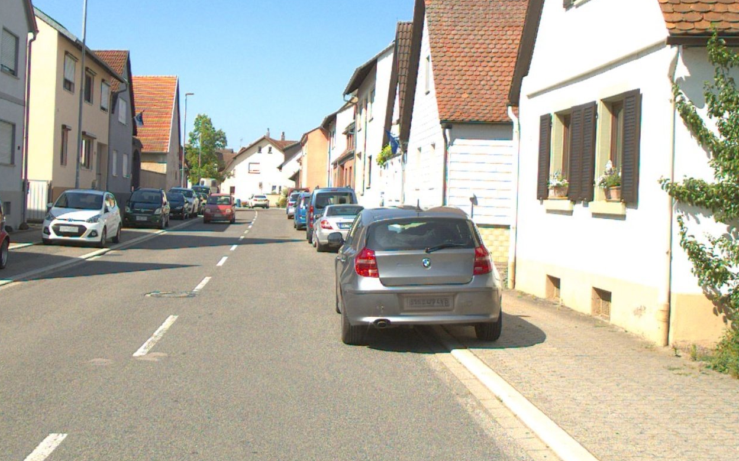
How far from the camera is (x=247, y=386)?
7.83 m

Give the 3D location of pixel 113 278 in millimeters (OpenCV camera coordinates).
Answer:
(-4877, 863, 17996)

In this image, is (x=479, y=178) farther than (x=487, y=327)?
Yes

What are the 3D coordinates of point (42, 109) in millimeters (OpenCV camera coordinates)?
(-12699, -4492, 36365)

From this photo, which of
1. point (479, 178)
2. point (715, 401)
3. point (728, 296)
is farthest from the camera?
point (479, 178)

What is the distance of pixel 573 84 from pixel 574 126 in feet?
2.98

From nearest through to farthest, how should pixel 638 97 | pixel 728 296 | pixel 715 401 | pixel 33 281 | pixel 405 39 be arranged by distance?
1. pixel 715 401
2. pixel 728 296
3. pixel 638 97
4. pixel 33 281
5. pixel 405 39

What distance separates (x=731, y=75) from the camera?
10.1m

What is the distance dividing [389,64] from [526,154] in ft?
84.9

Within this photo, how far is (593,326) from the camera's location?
11.7m

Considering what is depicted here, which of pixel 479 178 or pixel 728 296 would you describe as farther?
pixel 479 178

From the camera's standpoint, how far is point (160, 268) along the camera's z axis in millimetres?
20054

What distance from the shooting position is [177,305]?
44.3ft

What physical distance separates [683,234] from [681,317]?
833 millimetres

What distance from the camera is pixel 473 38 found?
989 inches

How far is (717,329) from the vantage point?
1009 cm

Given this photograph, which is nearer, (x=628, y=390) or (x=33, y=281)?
(x=628, y=390)

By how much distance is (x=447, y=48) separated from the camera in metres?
24.9

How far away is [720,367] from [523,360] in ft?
5.85

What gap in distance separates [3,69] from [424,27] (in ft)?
43.3

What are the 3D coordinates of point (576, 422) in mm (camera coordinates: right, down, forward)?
(1457, 1291, 6881)

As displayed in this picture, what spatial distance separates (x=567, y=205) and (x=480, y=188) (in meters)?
9.27

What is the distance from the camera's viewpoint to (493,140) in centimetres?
2318
